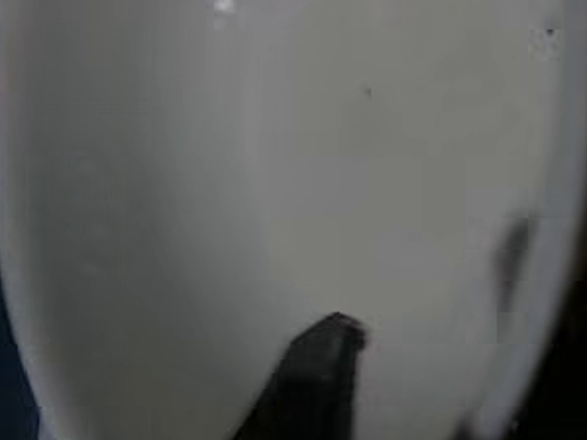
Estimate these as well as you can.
- Is distance camera to the white bowl at pixel (287, 132) smaller than 0.08 meters?
- No.
- From the camera's point of view, which is nearer: the spot at pixel (515, 330) or the spot at pixel (340, 134)?
- The spot at pixel (515, 330).
- What's the distance from my viewpoint to the spot at pixel (59, 46)? Round it.
- About 0.17 meters.
- Guess how far the spot at pixel (152, 222) is from the lens. Round it.
- About 0.17 meters.
- Find the distance between the spot at pixel (287, 73) and the camera. Round it.
- About 0.16 meters.
- how far away is the spot at pixel (46, 55) from the camera in this shot
Round it.
- About 0.17 meters.
- distance from camera to the spot at pixel (22, 262)? Round it.
- About 0.17 meters.
- how far is the white bowl at pixel (287, 132) from the spot at pixel (515, 330) in real life
Round it.
- About 0.09 meters.
